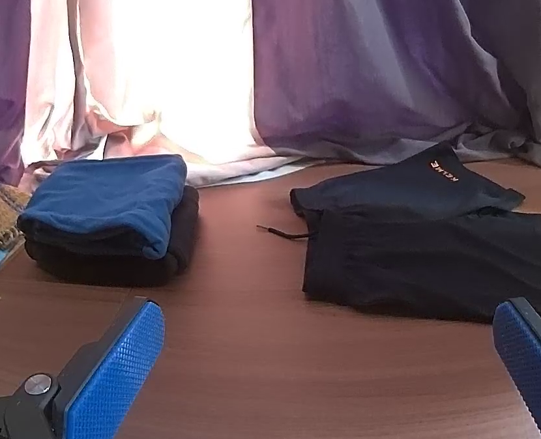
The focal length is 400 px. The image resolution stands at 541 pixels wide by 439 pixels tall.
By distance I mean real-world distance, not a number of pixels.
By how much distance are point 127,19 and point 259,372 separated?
22.93 inches

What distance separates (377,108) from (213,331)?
1.507 ft

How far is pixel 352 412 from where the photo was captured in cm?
31.5

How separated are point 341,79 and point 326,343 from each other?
424 mm

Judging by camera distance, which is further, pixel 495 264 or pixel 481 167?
pixel 481 167

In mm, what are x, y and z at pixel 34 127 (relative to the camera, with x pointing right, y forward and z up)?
(-506, 730, 178)

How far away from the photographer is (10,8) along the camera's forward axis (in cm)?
60.9

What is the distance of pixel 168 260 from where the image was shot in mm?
486

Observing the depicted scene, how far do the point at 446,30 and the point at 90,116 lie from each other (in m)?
0.63

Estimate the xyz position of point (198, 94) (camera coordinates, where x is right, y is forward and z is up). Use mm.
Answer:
(-135, 698, 222)

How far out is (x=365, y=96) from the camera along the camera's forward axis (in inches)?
25.03

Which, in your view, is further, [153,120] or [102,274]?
[153,120]

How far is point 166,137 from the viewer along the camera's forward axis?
2.413 feet

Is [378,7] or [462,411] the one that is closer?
[462,411]

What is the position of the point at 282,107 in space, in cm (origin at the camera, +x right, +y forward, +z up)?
(1.9, 68.7, 19.6)

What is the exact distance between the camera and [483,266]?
16.70 inches

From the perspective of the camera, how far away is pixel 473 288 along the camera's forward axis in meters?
0.40

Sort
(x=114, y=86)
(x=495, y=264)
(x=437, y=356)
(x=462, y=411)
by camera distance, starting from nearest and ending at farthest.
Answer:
(x=462, y=411) < (x=437, y=356) < (x=495, y=264) < (x=114, y=86)

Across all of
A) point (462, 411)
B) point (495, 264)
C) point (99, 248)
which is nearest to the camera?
point (462, 411)

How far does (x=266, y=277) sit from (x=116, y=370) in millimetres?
404

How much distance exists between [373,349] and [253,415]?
132 millimetres

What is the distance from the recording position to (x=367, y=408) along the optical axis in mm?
316

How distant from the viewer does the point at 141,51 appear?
640mm
